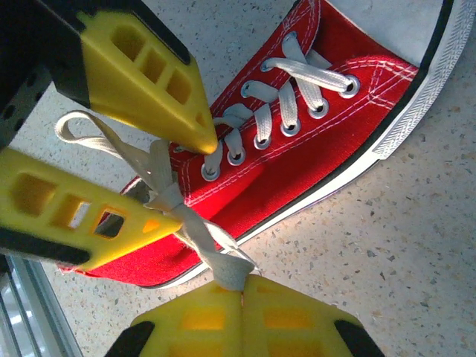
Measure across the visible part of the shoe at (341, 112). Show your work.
Actual size ≈ 8.8 cm
Opposite edges: (263, 44), (390, 154)
Apparent size = √((390 − 263)² + (154 − 44)²) = 168 px
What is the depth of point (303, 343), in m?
0.058
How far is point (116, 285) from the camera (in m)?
0.243
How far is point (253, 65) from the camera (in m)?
0.157
